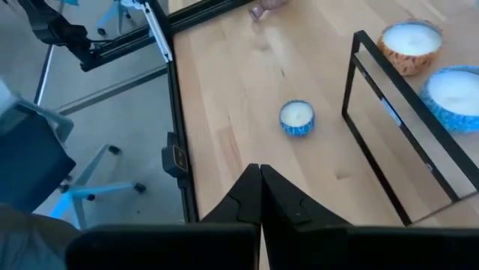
- Is the width of the small blue patterned candle near (296, 113) above 1 in? Yes or no?
- Yes
